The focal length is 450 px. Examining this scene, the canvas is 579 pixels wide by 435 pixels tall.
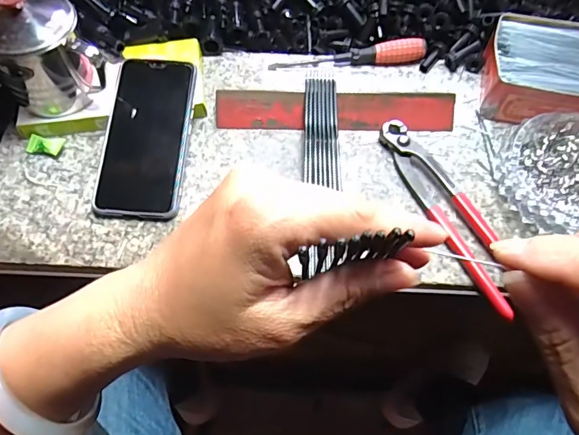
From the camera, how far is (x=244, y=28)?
51.2cm

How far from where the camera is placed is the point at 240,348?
0.559ft

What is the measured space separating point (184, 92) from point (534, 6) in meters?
0.398

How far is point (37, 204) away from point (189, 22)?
0.818 feet

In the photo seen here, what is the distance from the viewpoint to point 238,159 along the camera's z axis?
432 millimetres

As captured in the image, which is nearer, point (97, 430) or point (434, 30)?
point (97, 430)

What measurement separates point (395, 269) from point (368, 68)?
0.372 meters

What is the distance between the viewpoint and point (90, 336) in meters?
0.182

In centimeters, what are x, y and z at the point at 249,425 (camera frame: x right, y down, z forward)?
(-8.3, 42.4, 92.5)

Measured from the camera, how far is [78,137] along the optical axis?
0.447 metres

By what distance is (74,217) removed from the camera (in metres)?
0.403

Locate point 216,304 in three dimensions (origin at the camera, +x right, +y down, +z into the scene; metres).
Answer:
(-0.027, 0.032, 0.164)

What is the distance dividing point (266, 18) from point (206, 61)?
0.086 metres

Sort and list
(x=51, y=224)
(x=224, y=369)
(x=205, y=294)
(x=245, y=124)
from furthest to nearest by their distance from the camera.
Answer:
(x=224, y=369) > (x=245, y=124) > (x=51, y=224) > (x=205, y=294)

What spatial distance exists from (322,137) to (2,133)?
0.324 meters

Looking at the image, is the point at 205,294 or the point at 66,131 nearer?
the point at 205,294

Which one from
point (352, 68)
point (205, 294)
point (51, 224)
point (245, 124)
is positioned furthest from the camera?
point (352, 68)

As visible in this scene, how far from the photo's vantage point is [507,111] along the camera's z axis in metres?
0.438

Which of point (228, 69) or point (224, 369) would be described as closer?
point (228, 69)

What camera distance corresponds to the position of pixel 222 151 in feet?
1.438

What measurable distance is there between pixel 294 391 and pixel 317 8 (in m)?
0.739

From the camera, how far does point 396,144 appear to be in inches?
16.70

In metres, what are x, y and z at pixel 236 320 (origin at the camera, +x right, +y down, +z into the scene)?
(-0.019, 0.037, 0.165)
